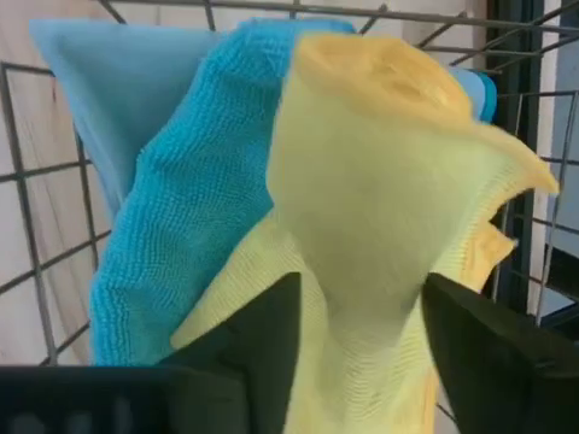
Q1. Suppose the lens faces north horizontally: is the yellow towel near (384, 169) more to the east or west of the image centre?
A1. East.

Q2. If the yellow towel near (384, 169) were shoved to the right across the picture, would it head toward the edge or the middle?
A2. The edge.

